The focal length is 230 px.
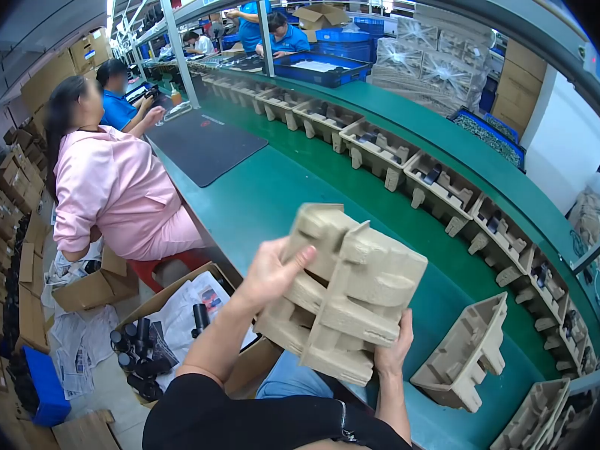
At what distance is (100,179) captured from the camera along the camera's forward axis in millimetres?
460

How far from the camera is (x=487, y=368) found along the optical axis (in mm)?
245

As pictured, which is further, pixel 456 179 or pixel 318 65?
pixel 318 65

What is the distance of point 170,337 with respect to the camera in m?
0.715

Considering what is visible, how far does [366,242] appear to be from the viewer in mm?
266

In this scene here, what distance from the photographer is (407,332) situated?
0.965ft

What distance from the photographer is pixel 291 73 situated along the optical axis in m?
1.231

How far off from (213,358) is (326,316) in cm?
18.5

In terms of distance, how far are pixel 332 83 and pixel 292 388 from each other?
1.293 metres

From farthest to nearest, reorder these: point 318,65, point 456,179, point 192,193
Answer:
point 318,65 > point 192,193 > point 456,179

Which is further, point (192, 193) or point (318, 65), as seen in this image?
point (318, 65)

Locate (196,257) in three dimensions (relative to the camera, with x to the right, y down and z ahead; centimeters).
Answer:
(-53.2, 16.9, 109.7)

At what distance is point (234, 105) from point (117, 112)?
70.5 cm

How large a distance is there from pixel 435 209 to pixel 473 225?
12.6 centimetres

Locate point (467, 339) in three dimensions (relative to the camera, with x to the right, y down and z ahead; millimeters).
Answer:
(353, 235, 338)

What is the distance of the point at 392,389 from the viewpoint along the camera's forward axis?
0.910 ft

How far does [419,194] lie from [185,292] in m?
0.925

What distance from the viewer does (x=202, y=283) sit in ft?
2.843

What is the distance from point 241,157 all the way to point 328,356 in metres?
0.679

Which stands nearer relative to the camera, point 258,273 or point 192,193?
point 258,273

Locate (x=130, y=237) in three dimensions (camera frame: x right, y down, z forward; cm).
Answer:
(-61.8, 4.3, 67.6)

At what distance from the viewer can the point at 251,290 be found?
276 millimetres

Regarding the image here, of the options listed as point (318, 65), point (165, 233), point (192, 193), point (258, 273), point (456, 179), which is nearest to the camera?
point (258, 273)
